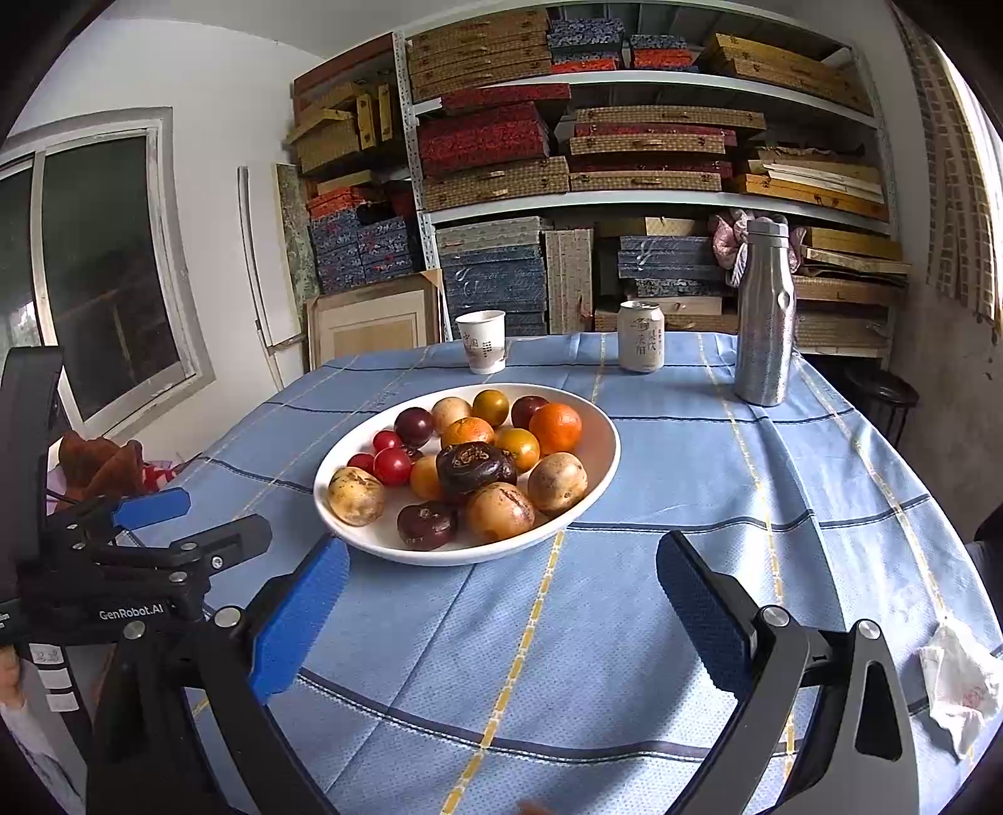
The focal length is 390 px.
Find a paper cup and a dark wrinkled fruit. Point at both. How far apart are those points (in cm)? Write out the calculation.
Paper cup: at (482, 329), depth ≈ 53.4 cm
Dark wrinkled fruit: at (430, 525), depth ≈ 24.5 cm
Gap across the image ≈ 20.3 cm
Depth gap = 53.4 - 24.5 = 28.9 cm
Straight-line distance = √(gap across the image² + depth gap²) = √(20.3² + 28.9²) = 35.3 cm
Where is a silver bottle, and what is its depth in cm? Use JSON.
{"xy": [768, 287], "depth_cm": 32.4}
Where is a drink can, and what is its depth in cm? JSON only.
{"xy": [639, 321], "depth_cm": 46.2}
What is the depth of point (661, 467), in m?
0.312
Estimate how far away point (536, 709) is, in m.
0.153
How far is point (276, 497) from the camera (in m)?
0.343
